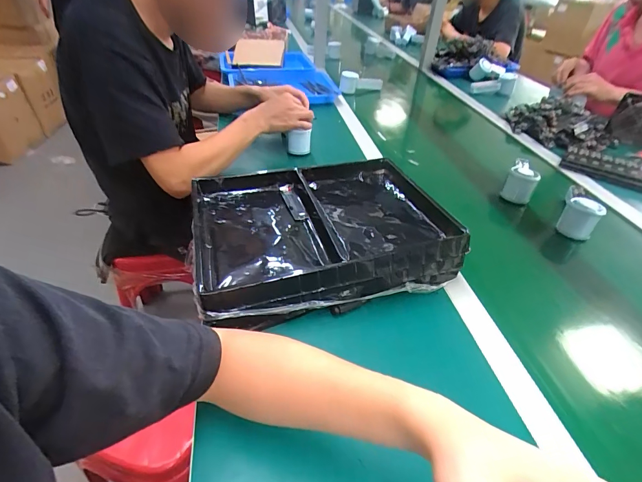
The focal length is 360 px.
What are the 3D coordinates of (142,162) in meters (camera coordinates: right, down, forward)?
(-0.320, -0.141, 0.642)

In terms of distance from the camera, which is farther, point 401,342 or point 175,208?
point 175,208

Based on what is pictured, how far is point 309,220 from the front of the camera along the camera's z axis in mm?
570

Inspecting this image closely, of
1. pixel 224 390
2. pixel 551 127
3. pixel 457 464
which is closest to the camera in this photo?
pixel 457 464

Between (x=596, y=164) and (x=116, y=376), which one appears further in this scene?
(x=596, y=164)

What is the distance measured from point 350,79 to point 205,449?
1.175m

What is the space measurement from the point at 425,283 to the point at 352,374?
0.880 ft

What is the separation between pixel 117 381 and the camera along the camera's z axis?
0.811 ft

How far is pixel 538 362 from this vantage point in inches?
38.60

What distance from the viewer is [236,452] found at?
0.341 m

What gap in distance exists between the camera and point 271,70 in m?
1.326

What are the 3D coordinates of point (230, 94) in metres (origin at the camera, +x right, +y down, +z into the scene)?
(-0.230, -0.371, 0.911)

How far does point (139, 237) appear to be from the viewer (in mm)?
935

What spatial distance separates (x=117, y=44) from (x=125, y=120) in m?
0.120

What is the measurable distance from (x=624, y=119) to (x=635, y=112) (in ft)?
0.085

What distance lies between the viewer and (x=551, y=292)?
2.879ft

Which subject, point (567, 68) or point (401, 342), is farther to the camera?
point (567, 68)

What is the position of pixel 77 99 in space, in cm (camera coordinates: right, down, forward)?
(-46.7, -27.2, 68.8)

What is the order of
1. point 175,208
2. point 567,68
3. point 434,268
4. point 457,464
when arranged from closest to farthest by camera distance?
point 457,464 → point 434,268 → point 175,208 → point 567,68

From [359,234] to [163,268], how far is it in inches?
25.48

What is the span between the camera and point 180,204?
2.363ft

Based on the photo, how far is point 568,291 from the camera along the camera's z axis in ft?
2.764

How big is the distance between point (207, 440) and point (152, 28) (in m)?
0.725
